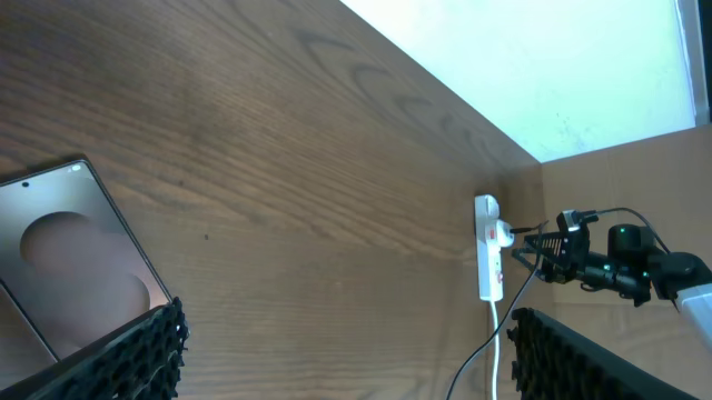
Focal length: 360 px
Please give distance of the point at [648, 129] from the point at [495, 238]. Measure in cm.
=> 56.4 cm.
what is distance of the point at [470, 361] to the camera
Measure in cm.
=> 63.0 cm.
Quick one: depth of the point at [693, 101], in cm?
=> 77.0 cm.
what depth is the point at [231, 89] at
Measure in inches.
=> 14.9 in.
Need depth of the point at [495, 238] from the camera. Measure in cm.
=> 68.5 cm.
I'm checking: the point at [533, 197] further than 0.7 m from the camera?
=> Yes.
